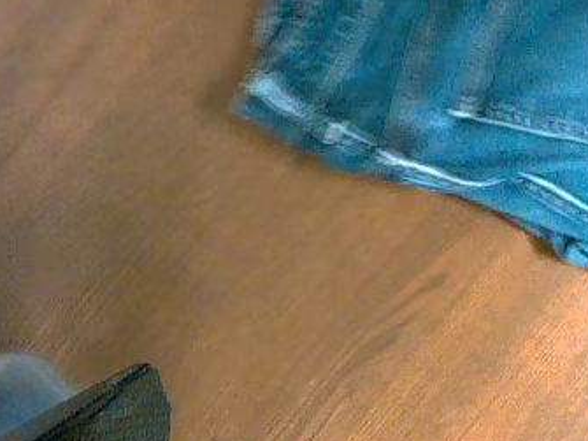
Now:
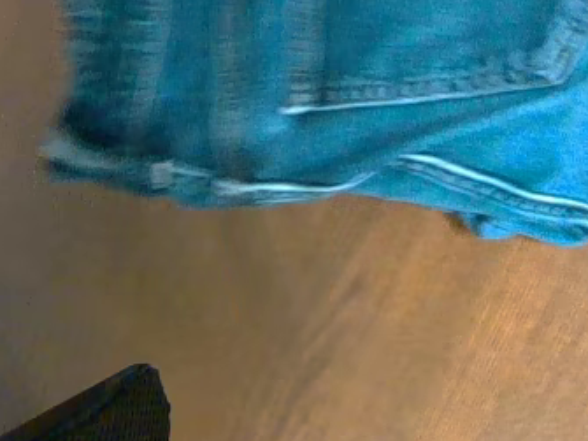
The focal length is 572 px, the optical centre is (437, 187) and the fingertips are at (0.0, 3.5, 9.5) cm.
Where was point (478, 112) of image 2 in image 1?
out of view
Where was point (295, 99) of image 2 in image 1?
[462, 106]
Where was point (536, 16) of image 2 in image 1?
out of view
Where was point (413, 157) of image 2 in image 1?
[531, 178]
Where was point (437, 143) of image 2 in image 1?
[556, 171]
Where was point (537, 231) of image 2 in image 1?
out of view
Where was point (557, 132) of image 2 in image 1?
out of view
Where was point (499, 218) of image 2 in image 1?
out of view
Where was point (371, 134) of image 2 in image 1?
[509, 150]
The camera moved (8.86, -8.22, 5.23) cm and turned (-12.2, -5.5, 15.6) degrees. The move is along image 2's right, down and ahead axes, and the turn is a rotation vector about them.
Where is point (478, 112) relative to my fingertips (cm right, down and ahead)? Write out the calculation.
In image 1: out of view, so can't triangulate
Estimated depth ≈ 26.5 cm
Right of the camera = (x - centre x) * depth / focal length = (478 - 437) * 26.5 / 572 = 1.9 cm
Down from the camera = (y - centre y) * depth / focal length = (112 - 187) * 26.5 / 572 = -3.5 cm
Offset = (right, down, depth) - fingertips = (1.9, -3.5, 26.5) - (0.0, 3.5, 9.5) = (1.9, -7.0, 17.0) cm
Between the fingers? no
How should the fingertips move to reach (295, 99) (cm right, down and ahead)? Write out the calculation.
In image 1: (462, 106)
Lens distortion: small
With the camera's turn undone = (462, 106) rotated by (12.2, 5.5, -15.6) degrees = (478, -36)
Parallax in x = 478 - 295 = 183 px
Pixels from centre = 478 - 437 = 41 px
Depth = (focal length * move right - pixels from centre * move ahead) / parallax = (572 * 8.86 - 41 * 5.23) / 183 = (5067.92 - 214.43) / 183 = 4853.49 / 183 = 26.5 cm
Right of the camera = (x - centre x) * depth / focal length = (295 - 437) * 26.5 / 572 = -6.6 cm
Down from the camera = (y - centre y) * depth / focal length = (99 - 187) * 26.5 / 572 = -4.1 cm
Offset = (right, down, depth) - fingertips = (-6.6, -4.1, 26.5) - (0.0, 3.5, 9.5) = (-6.6, -7.6, 17.0) cm
Between the fingers? no
